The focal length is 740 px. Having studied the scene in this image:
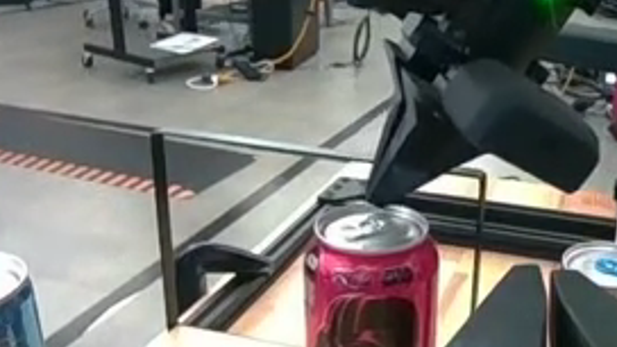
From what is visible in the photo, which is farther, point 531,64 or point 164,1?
point 164,1

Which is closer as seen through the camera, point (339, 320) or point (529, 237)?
point (339, 320)

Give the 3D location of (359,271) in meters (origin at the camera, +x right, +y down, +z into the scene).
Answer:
(0.024, 0.044, 0.339)

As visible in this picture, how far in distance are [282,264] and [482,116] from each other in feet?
1.336

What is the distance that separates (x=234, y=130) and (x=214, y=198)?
717 millimetres

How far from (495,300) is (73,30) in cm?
562.2

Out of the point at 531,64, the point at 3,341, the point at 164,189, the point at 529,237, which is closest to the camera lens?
the point at 3,341

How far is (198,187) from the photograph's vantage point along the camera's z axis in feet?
9.682

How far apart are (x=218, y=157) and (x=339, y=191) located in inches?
97.82

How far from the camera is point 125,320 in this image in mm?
2146

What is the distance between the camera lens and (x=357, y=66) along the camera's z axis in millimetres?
4540

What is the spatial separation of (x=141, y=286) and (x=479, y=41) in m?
2.096

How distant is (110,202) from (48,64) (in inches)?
79.99

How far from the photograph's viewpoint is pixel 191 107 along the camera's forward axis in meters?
3.843

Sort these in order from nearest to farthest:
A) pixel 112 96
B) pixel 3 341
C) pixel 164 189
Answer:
pixel 3 341 < pixel 164 189 < pixel 112 96

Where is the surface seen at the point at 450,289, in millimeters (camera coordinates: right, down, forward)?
(120, 98, 615)

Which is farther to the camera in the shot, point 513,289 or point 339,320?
point 339,320

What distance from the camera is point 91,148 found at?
3374mm

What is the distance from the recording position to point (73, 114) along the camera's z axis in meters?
3.794

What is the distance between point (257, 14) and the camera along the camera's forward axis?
14.830 ft

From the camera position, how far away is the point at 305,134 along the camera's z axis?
345.8 centimetres

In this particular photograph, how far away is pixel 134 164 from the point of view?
3.200 meters

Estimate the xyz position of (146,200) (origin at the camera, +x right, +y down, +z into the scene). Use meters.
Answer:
(-0.563, 0.098, 2.868)
